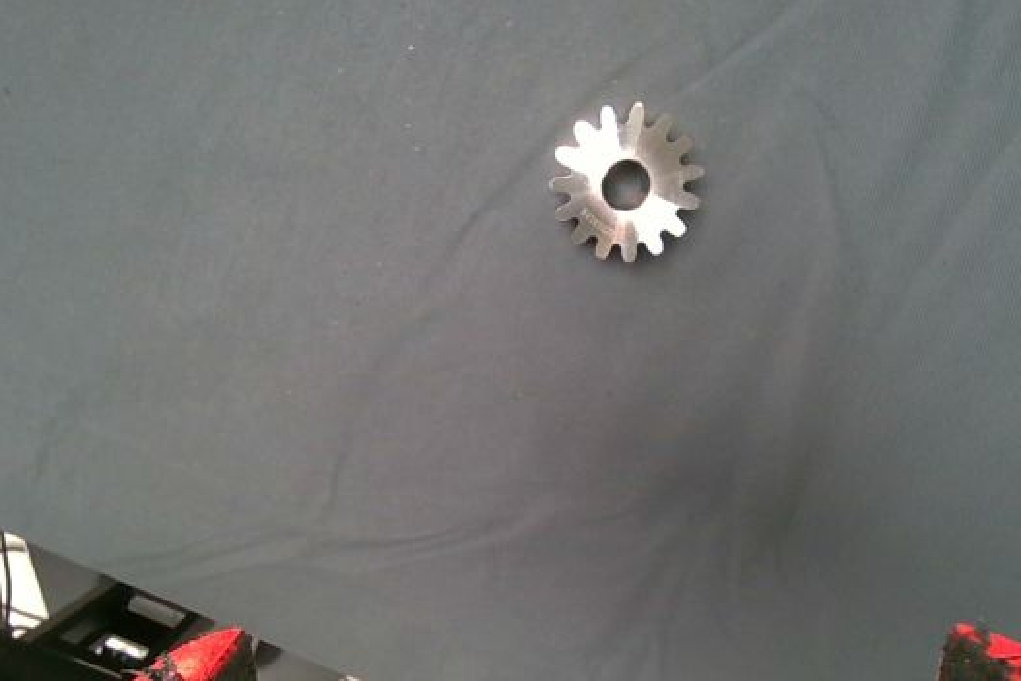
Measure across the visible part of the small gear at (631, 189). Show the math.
Physical size ≈ 5.3 cm
Opposite edges: (573, 132), (678, 236)
Size in pixels = √((678 - 573)² + (236 - 132)²) = 148 px
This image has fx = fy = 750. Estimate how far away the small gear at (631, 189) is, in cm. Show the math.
Depth = focal length · physical size / size in pixels = 750 · 5.3 / 148 = 26.9 cm
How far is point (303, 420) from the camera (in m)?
0.317
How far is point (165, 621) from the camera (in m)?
0.903
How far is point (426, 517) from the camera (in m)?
0.336
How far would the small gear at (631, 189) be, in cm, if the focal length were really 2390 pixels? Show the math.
Depth = focal length · physical size / size in pixels = 2390 · 5.3 / 148 = 85.6 cm
